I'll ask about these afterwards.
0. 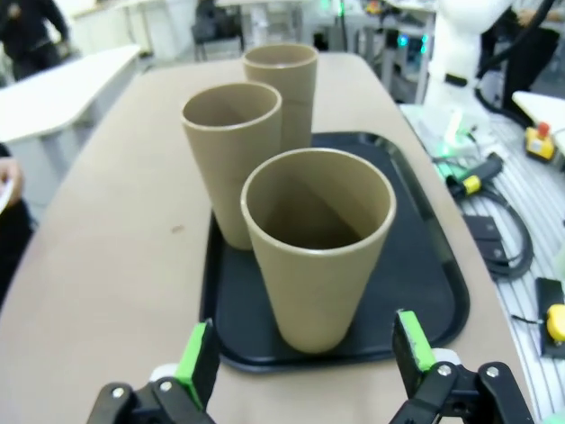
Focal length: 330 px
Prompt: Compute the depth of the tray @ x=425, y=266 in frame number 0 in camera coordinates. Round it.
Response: 33 centimetres

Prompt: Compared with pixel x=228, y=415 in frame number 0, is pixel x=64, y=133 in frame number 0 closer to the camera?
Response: no

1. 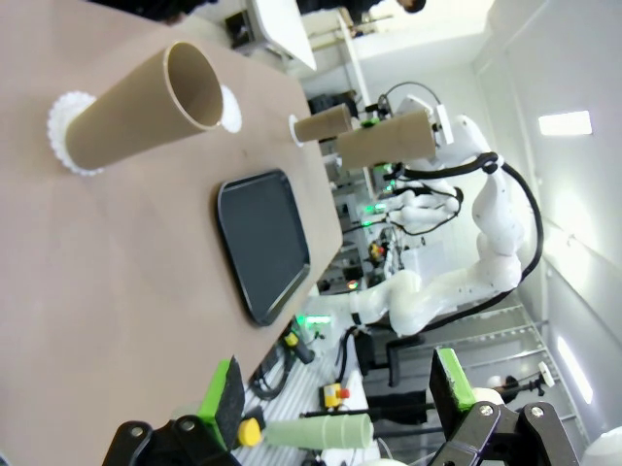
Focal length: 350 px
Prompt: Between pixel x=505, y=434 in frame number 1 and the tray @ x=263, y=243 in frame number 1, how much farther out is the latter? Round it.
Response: 60 centimetres

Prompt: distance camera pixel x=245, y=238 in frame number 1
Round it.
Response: 62 centimetres

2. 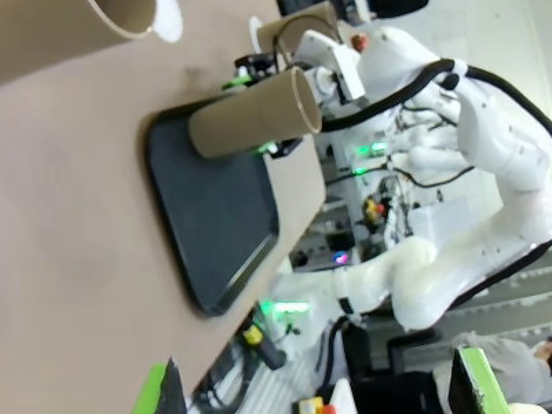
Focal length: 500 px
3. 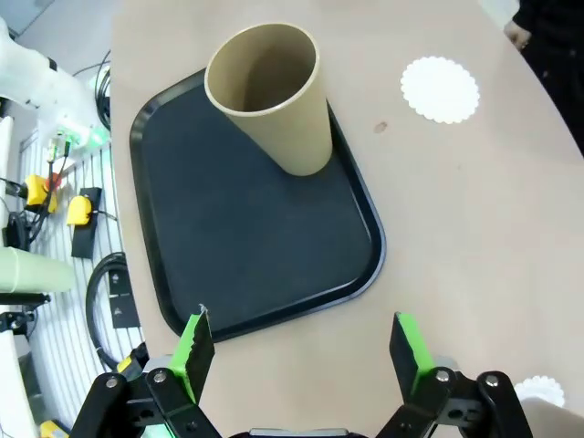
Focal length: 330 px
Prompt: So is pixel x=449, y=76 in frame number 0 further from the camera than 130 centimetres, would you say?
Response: no

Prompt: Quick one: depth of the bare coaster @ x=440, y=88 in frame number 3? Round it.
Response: 34 centimetres

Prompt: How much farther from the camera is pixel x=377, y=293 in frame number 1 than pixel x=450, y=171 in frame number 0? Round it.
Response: 46 centimetres

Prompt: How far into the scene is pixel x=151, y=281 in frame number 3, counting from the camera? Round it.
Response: 38 centimetres

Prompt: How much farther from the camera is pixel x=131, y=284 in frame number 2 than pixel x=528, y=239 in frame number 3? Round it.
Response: 19 centimetres

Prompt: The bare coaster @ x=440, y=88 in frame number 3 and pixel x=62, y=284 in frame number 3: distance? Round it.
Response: 75 centimetres

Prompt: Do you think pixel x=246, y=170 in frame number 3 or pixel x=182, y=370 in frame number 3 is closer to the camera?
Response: pixel x=182, y=370 in frame number 3

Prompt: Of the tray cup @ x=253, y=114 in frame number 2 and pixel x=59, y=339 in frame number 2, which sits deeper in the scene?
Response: the tray cup @ x=253, y=114 in frame number 2

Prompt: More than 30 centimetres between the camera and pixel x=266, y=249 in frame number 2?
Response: yes

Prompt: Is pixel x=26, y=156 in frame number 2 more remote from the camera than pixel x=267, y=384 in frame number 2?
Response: no

